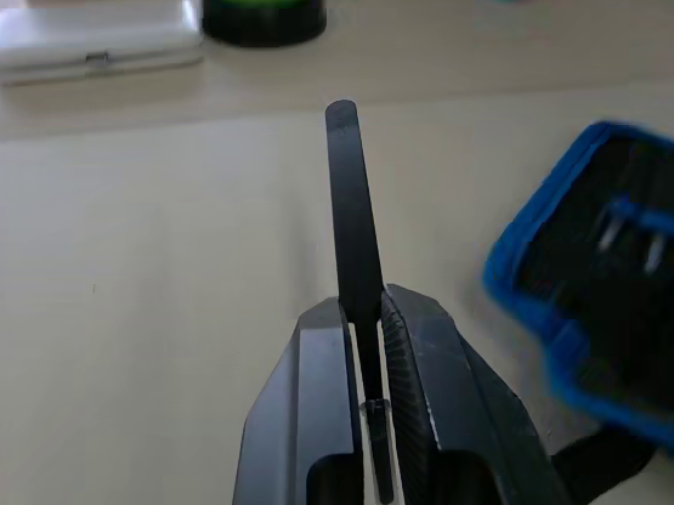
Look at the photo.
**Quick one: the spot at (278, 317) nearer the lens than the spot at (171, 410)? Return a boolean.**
False

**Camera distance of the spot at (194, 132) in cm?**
About 25.2 cm.

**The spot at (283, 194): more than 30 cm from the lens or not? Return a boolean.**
False

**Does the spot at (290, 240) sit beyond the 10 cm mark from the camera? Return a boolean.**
True

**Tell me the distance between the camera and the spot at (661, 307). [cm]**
About 16.8 cm.

